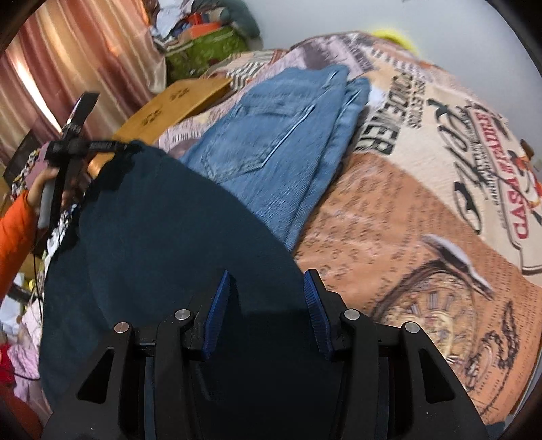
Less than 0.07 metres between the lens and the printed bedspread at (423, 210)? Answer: no
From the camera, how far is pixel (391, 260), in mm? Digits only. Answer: 131
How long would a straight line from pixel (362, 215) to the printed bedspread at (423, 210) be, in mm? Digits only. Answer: 65
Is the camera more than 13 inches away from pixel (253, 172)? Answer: no
